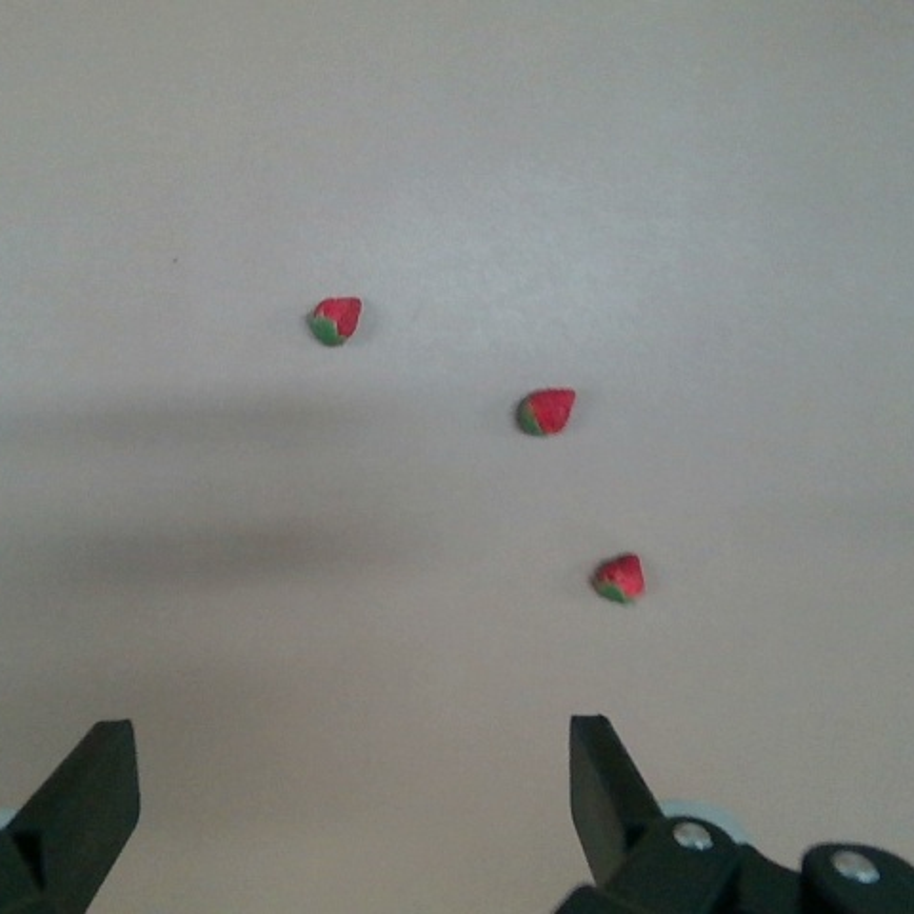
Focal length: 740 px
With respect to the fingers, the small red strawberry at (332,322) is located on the left.
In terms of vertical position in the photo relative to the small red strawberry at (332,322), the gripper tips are further down.
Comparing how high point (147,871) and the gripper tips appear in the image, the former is lower.
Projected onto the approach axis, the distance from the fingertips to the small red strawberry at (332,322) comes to 13.3in.
